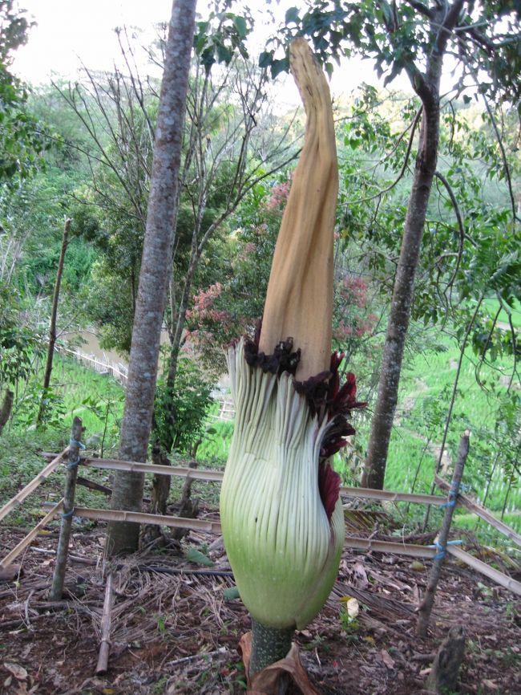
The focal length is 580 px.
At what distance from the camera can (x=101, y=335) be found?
11.3 metres

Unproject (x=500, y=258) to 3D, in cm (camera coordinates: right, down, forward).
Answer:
(136, -50, 327)

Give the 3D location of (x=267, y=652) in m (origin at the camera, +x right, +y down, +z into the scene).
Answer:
(0.02, 0.78, 1.47)

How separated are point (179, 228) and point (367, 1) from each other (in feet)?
20.7

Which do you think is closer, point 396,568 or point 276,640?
point 276,640

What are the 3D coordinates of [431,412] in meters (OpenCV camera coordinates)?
(1.69, 0.64, 5.68)

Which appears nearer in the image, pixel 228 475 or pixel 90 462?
pixel 228 475

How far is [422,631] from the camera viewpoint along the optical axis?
2172mm

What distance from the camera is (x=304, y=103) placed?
1.40 m

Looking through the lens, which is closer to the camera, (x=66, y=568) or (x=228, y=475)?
(x=228, y=475)

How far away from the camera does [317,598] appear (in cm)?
136

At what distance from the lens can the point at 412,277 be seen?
3482mm

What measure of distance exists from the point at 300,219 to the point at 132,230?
7.06m

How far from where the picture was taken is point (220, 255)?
8.64 meters

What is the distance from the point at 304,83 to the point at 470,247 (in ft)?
10.2

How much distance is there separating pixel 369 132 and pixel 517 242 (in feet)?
5.84

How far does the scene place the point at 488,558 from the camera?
3115 mm

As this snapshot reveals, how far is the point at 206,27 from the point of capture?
8.50 feet

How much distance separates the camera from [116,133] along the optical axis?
6.55m

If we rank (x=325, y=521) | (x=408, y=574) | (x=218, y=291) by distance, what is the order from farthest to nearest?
(x=218, y=291)
(x=408, y=574)
(x=325, y=521)

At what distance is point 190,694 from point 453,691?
81cm

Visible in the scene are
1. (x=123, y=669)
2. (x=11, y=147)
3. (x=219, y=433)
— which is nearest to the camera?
(x=123, y=669)

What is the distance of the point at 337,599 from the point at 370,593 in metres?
0.20
